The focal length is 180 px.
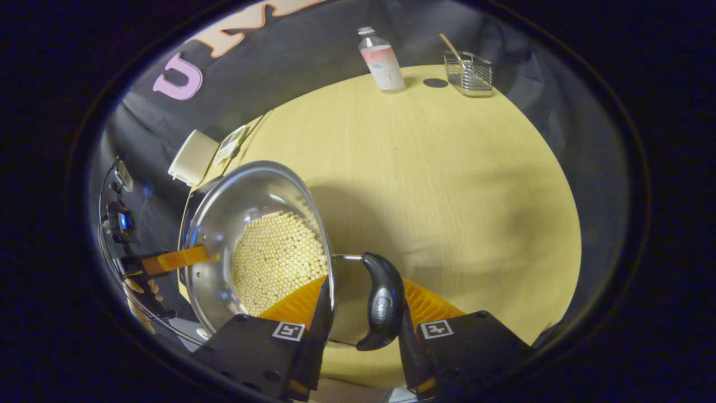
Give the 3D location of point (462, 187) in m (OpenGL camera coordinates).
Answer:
(0.124, 0.026, -0.189)

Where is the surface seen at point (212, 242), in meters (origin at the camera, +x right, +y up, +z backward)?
(-0.232, -0.066, -0.208)

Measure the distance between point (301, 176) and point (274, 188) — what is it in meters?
0.106

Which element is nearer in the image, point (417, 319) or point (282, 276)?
point (417, 319)

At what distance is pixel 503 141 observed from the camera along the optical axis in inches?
7.20

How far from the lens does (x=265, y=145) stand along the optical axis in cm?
39.0

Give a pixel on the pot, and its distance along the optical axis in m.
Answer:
(251, 202), 0.211 m

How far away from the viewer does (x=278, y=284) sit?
178 millimetres

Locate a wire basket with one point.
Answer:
(468, 73)

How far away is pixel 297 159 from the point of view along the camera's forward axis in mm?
313

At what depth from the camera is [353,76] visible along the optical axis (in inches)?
14.99

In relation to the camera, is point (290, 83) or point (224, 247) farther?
point (290, 83)

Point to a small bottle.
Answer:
(383, 61)

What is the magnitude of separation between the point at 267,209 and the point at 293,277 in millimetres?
107

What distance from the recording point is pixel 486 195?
0.173 meters

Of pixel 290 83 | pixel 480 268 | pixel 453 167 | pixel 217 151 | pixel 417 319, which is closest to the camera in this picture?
pixel 417 319

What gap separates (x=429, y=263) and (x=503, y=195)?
0.130m

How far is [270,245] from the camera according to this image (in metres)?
0.206

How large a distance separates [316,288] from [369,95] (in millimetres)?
400

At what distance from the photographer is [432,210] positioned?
193 millimetres
